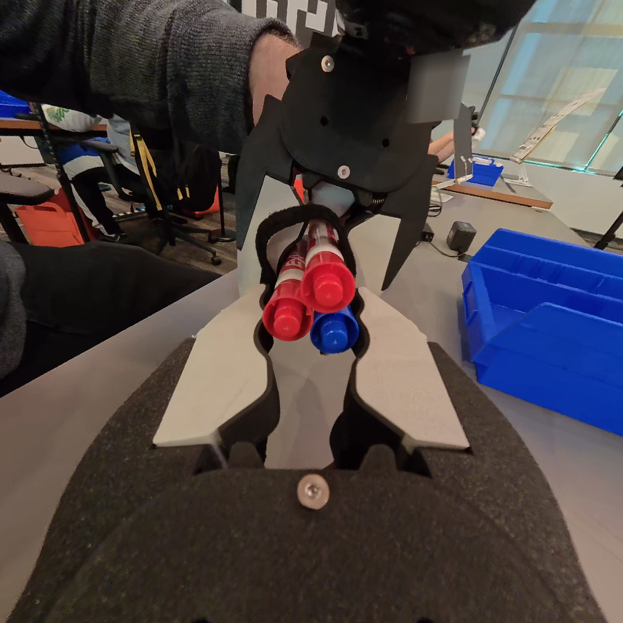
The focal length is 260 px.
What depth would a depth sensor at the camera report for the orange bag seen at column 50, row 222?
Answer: 159 cm
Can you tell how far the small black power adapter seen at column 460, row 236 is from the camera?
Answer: 68 cm
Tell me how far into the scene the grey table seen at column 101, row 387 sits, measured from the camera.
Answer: 20 cm
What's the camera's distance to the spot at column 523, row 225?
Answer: 103 cm
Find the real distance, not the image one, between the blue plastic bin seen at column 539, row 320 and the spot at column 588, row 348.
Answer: 4 cm
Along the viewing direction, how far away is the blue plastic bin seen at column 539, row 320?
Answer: 20 cm
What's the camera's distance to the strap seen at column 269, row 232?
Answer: 12 cm
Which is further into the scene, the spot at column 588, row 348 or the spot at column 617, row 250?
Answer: the spot at column 617, row 250
